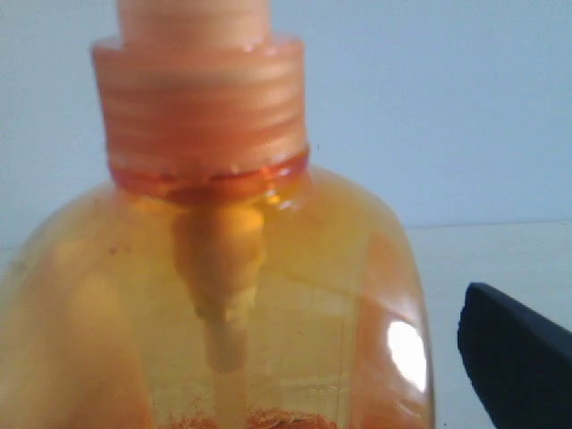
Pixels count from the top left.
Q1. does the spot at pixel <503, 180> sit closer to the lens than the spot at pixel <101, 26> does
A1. No.

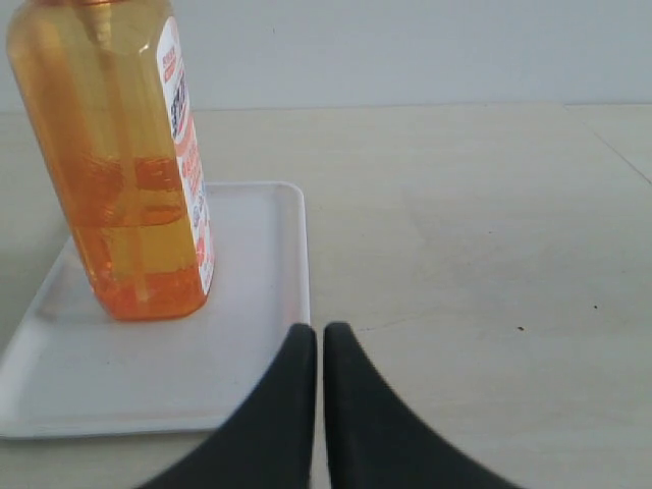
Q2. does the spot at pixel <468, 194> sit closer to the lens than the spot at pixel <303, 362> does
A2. No.

